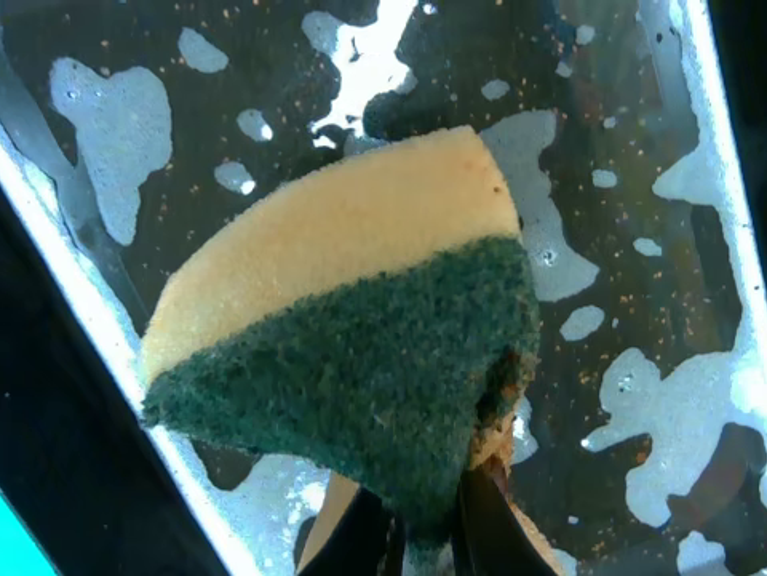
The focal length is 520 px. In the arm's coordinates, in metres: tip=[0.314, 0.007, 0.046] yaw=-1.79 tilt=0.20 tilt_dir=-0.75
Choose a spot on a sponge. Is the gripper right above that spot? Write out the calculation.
Sponge: at (341, 338)
Where the gripper would land: (425, 476)
Offset right in the image ≈ -0.013 m
Offset up in the image ≈ 0.032 m
Image right, in the arm's axes = (cos(yaw), sin(yaw)) = (cos(-1.79), sin(-1.79)) = (-0.217, -0.976)
Image up, in the arm's axes = (-sin(yaw), cos(yaw)) = (0.976, -0.217)
Move = offset right × image right + offset up × image up = -0.013 × (-0.217, -0.976) + 0.032 × (0.976, -0.217) = (0.034, 0.006) m
Target = tip + move = (0.314, 0.007) + (0.034, 0.006) = (0.348, 0.013) m
Distance to move = √(0.034² + 0.006²) = 0.035 m
Lined up (within 0.02 m)? 0.035 ≥ 0.02, so no
